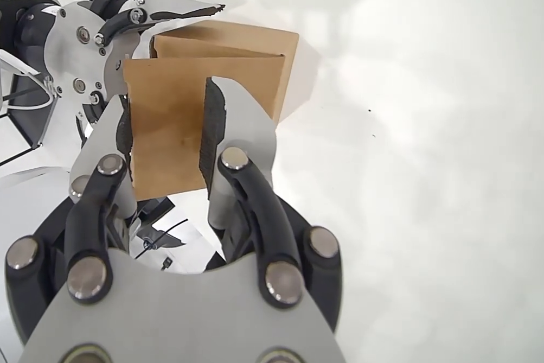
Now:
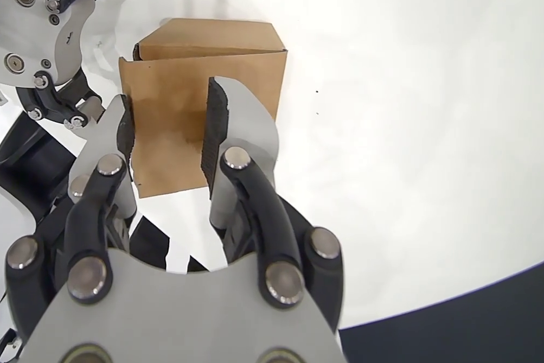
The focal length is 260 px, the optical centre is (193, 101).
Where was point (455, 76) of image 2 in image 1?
out of view
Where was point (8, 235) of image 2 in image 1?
hidden
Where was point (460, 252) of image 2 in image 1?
out of view
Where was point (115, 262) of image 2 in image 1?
on the gripper
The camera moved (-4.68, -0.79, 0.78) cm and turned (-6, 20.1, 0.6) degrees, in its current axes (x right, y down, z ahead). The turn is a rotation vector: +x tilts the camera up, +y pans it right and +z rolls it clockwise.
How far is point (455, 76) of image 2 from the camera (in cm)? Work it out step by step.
Match in image 1: out of view, so can't triangulate
Estimated depth ~ 18.8 cm
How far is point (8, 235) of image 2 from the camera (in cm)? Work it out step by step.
Match in image 1: hidden, so can't triangulate
Estimated depth ~ 31.1 cm
